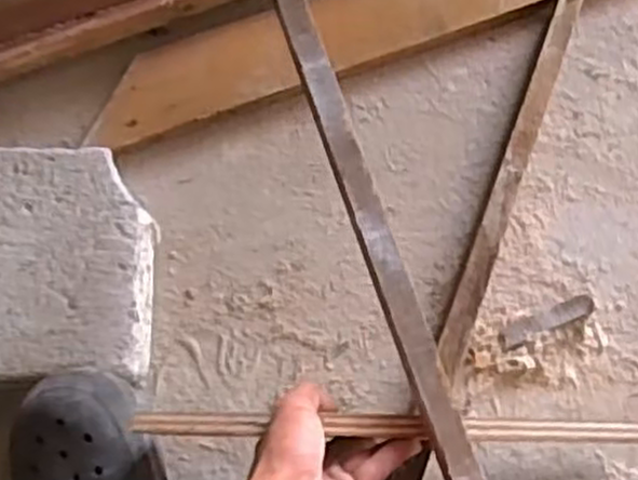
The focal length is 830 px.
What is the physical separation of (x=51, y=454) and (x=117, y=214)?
202mm

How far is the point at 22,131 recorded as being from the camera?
836 millimetres

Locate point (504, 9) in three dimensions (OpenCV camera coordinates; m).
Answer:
(0.182, -0.226, 0.812)

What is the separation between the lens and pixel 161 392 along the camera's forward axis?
0.74 meters

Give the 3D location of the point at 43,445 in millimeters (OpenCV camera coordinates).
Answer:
(-209, 158, 646)

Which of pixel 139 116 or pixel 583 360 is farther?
pixel 139 116

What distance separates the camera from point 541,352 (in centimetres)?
72.5

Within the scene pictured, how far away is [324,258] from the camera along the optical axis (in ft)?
2.53

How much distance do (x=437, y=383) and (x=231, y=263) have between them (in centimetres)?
31.1

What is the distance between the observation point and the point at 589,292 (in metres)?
0.74

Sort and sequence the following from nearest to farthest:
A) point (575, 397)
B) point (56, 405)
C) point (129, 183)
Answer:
1. point (56, 405)
2. point (575, 397)
3. point (129, 183)

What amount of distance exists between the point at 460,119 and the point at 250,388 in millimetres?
323

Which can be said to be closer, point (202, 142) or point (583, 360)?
point (583, 360)

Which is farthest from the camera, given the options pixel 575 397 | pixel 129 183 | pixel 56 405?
pixel 129 183

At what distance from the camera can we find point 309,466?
0.49 meters

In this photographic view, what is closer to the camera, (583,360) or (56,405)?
(56,405)

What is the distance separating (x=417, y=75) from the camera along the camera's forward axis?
0.82m

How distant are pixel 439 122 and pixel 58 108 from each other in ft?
1.21

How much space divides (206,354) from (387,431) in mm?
255

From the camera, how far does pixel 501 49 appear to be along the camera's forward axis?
81.7 centimetres

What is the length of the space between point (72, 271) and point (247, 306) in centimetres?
15.2

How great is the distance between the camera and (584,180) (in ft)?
2.55

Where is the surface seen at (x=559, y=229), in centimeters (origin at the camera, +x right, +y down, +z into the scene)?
(22.6, -1.0, 76.4)
